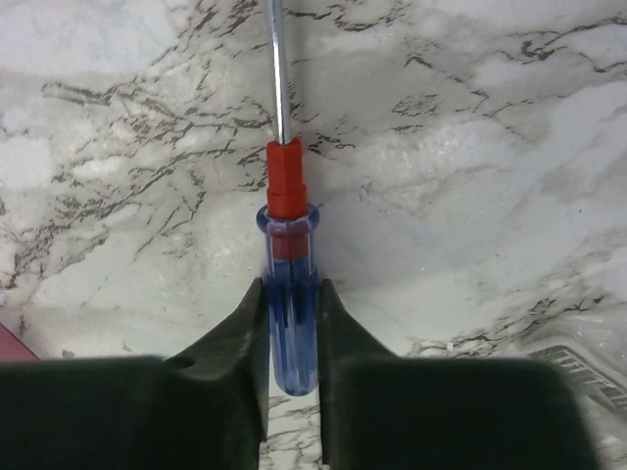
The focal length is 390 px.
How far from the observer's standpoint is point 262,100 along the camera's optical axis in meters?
0.119

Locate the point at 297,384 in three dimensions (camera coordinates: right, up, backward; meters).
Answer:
(-0.008, -0.059, -0.155)

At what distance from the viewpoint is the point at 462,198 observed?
0.132 m

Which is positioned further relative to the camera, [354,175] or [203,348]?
[354,175]

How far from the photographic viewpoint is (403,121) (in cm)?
12.1

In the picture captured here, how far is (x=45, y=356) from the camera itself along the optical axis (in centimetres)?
17.2

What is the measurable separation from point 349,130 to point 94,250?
0.346 feet

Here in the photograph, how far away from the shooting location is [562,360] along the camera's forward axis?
15.3 cm

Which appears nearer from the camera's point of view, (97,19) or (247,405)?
(247,405)

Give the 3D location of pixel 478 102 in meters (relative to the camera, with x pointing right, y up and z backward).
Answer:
(0.050, 0.042, -0.117)

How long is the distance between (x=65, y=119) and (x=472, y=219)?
0.462 ft

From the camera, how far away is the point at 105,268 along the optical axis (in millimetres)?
149

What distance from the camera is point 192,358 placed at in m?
0.073

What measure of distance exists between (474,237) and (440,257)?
0.014m

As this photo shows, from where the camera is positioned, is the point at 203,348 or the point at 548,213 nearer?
the point at 203,348

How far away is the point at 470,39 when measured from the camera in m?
0.109

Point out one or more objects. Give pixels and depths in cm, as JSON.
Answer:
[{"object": "screwdriver", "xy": [289, 245], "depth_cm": 12.3}]

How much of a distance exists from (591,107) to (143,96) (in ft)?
0.456
